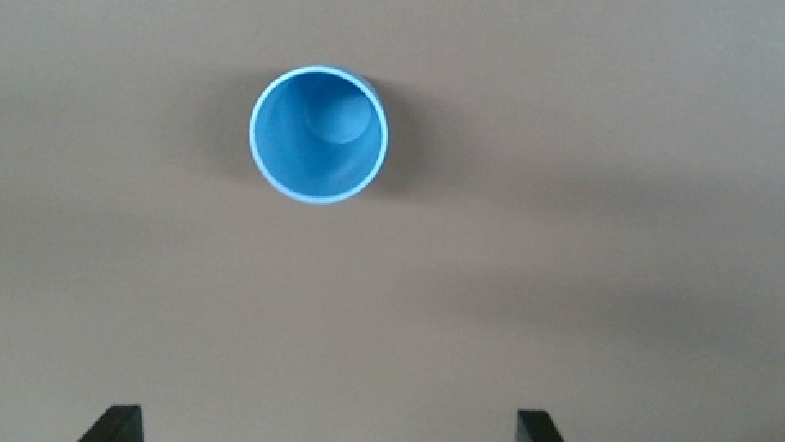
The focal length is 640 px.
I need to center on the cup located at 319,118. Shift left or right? left
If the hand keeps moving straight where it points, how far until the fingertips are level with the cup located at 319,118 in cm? 30.6 cm
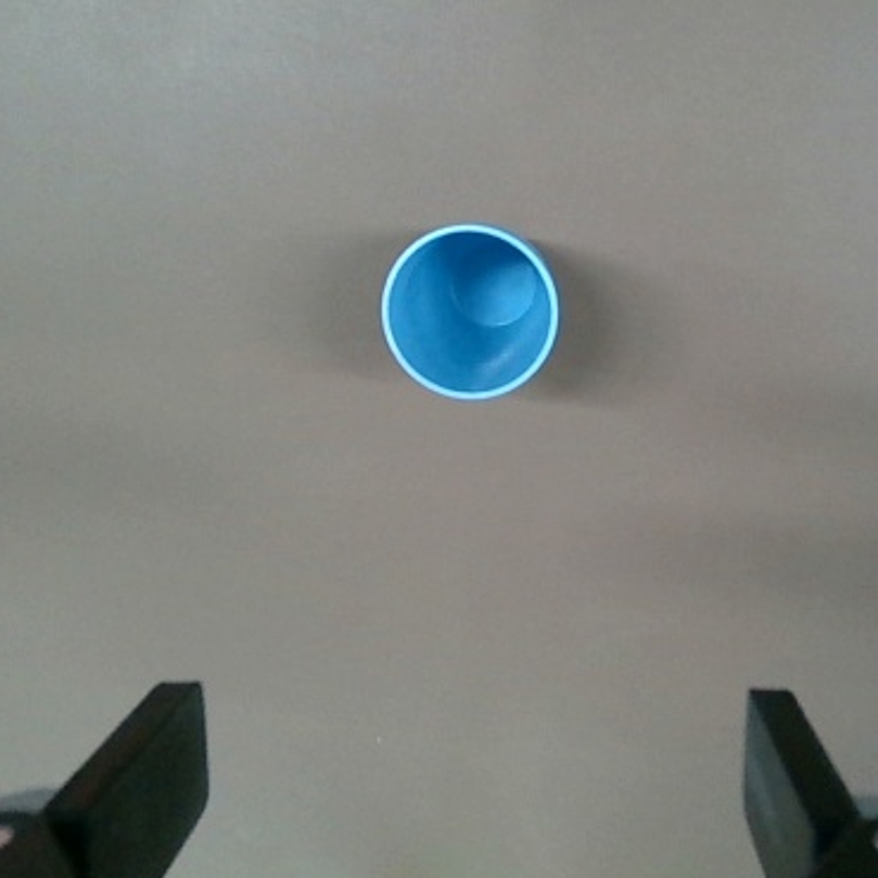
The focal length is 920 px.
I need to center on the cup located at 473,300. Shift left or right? left
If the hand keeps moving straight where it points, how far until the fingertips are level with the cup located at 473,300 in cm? 35.5 cm
